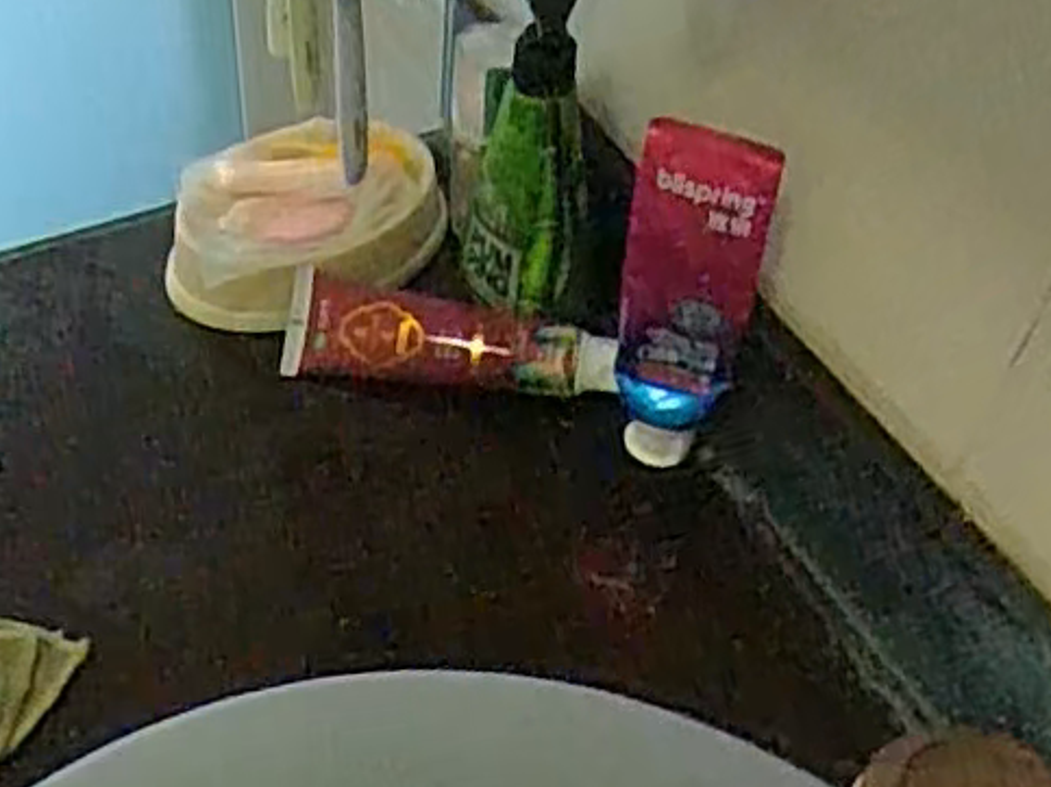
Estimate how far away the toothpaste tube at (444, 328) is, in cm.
60.6
